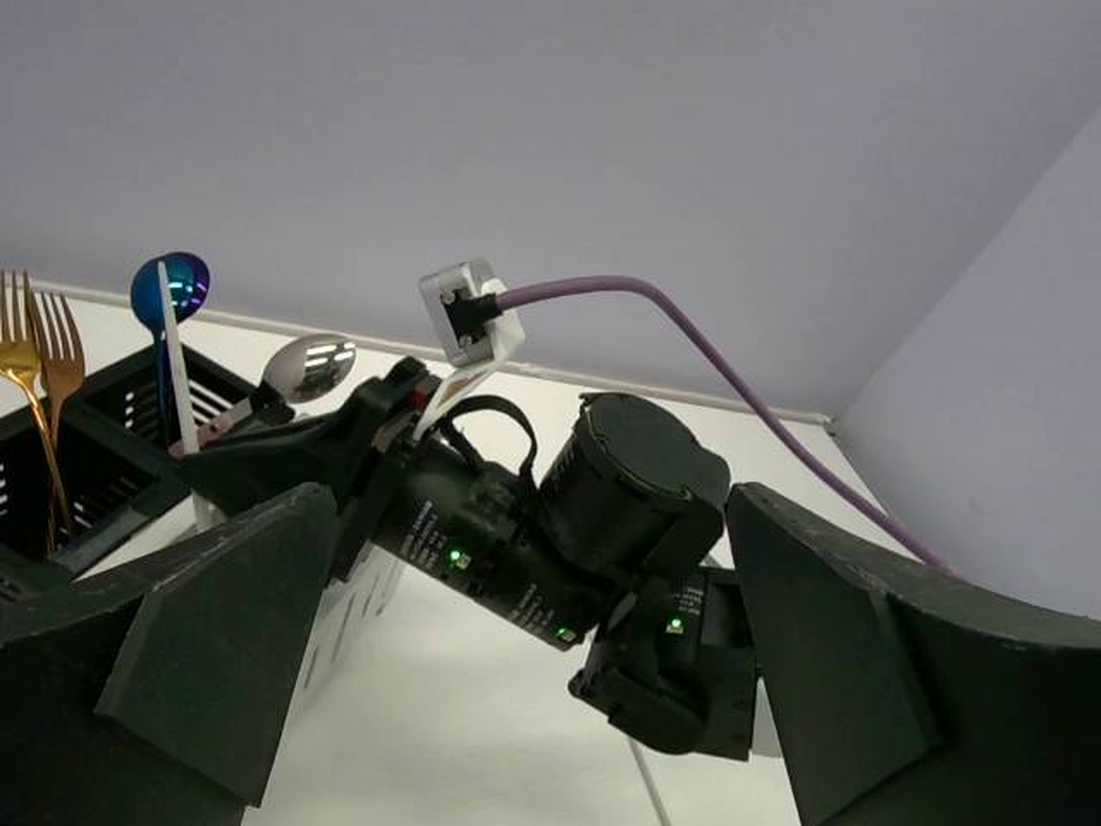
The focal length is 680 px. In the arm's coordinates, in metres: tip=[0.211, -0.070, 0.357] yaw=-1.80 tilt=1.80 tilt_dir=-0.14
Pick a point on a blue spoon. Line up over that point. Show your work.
Blue spoon: pixel (190, 274)
Spot straight below the gripper: below the image
Error right in the image ~ -0.191 m
Error up in the image ~ 0.313 m
Image right, in the arm's axes = (cos(yaw), sin(yaw)) = (cos(-1.80), sin(-1.80)) = (-0.227, -0.974)
Image up, in the arm's axes = (-sin(yaw), cos(yaw)) = (0.974, -0.227)
Move = error right * image right + error up * image up = -0.191 * (-0.227, -0.974) + 0.313 * (0.974, -0.227) = (0.348, 0.115) m
Target = tip + move = (0.211, -0.070) + (0.348, 0.115) = (0.559, 0.045) m
Distance to move = sqrt(0.348**2 + 0.115**2) = 0.367 m
Lined up already (within 0.02 m)? 0.367 >= 0.02, so no
